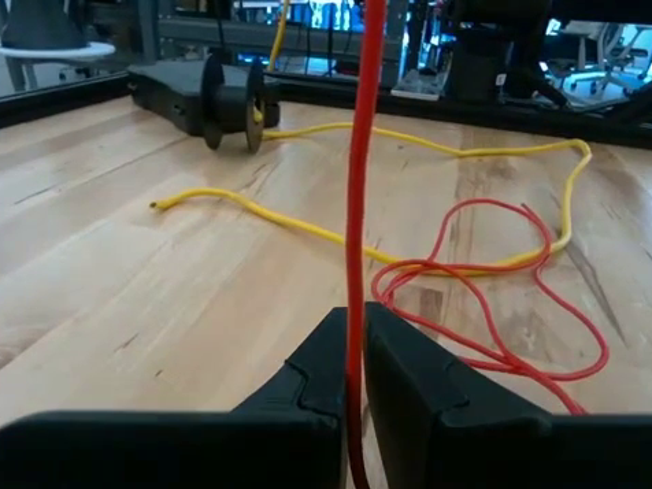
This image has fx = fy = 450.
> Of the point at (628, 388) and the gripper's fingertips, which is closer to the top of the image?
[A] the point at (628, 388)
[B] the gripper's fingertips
B
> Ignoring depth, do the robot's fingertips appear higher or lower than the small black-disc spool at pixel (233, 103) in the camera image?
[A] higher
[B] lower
B
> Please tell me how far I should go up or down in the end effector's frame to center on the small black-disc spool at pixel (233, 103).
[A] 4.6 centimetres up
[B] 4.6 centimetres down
A
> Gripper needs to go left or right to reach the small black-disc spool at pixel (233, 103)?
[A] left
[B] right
A
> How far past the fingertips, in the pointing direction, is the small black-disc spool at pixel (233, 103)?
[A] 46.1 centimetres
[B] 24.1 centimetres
B
